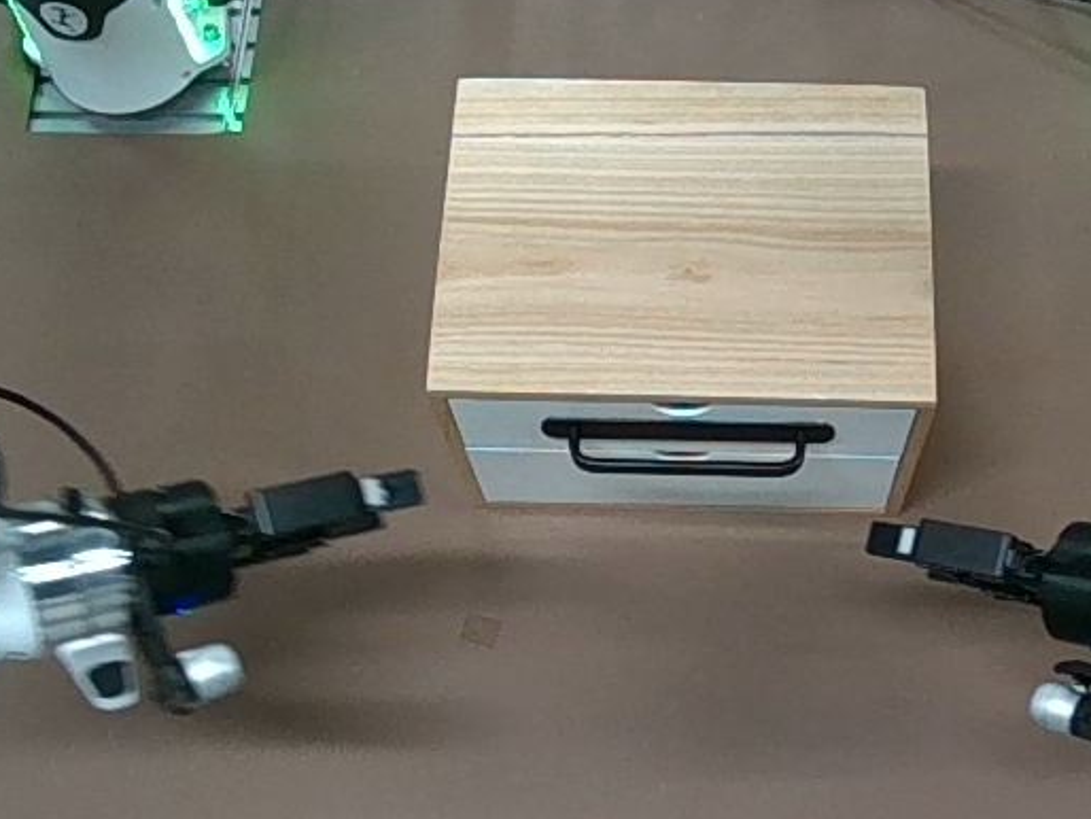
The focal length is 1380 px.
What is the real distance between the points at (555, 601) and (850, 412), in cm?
30.6
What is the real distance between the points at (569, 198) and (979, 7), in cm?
55.2
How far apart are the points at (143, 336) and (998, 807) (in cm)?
81.9
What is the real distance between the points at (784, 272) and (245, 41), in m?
0.654
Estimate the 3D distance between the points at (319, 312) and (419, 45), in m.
0.293
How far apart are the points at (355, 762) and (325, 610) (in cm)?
12.9
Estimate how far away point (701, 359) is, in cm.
94.6
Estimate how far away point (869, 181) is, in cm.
99.3
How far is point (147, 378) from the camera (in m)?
1.187
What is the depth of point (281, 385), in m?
1.186
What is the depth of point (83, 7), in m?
1.157
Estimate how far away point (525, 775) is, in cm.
107.3
